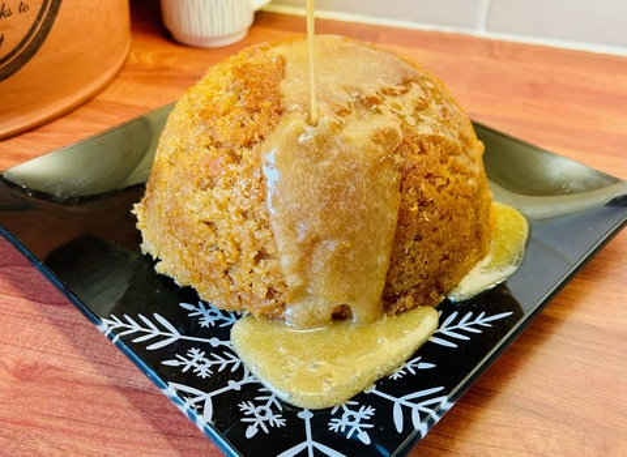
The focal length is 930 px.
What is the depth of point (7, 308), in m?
0.424
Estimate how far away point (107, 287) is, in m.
0.413
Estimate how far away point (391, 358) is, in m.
0.387
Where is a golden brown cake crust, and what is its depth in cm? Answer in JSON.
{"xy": [234, 210], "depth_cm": 39.7}
